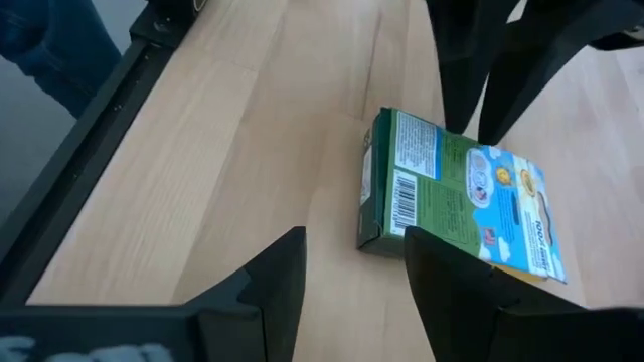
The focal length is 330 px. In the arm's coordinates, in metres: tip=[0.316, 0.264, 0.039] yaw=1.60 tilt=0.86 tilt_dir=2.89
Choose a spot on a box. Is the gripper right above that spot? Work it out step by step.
Box: pixel (448, 185)
Going straight down, the gripper lands at: (312, 268)
Offset right in the image ≈ 0.063 m
Offset up in the image ≈ 0.040 m
Image right, in the arm's axes = (cos(yaw), sin(yaw)) = (cos(1.60), sin(1.60)) = (-0.029, 1.000)
Image up, in the arm's axes = (-sin(yaw), cos(yaw)) = (-1.000, -0.029)
Move = offset right × image right + offset up × image up = 0.063 × (-0.029, 1.000) + 0.040 × (-1.000, -0.029) = (-0.042, 0.062) m
New position = tip + move = (0.316, 0.264) + (-0.042, 0.062) = (0.274, 0.326) m
Distance to move = √((-0.042)² + 0.062²) = 0.075 m
Lined up (within 0.02 m)? 0.075 ≥ 0.02, so no
